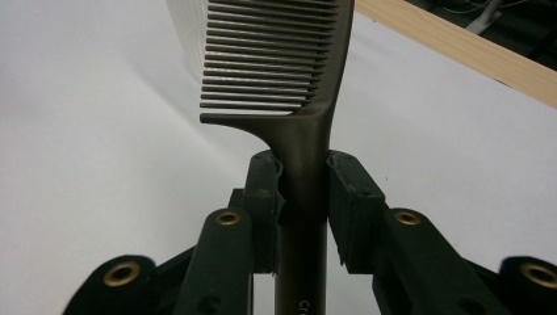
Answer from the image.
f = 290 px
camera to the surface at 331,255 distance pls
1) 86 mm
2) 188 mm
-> 2) 188 mm
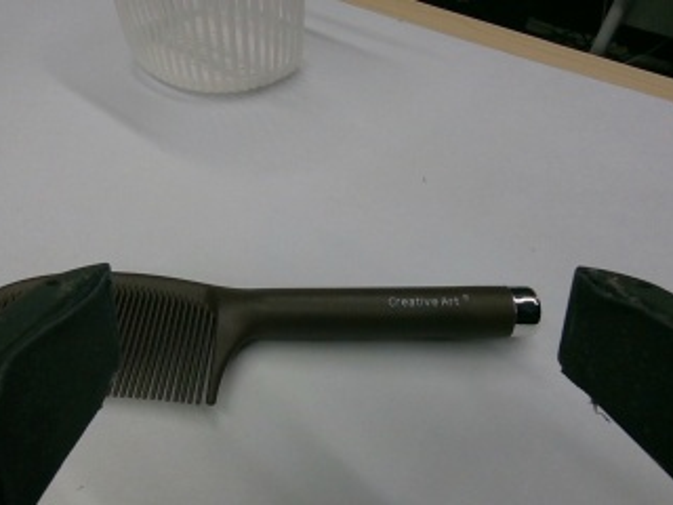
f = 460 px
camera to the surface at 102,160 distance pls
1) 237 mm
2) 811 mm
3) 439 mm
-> 1) 237 mm
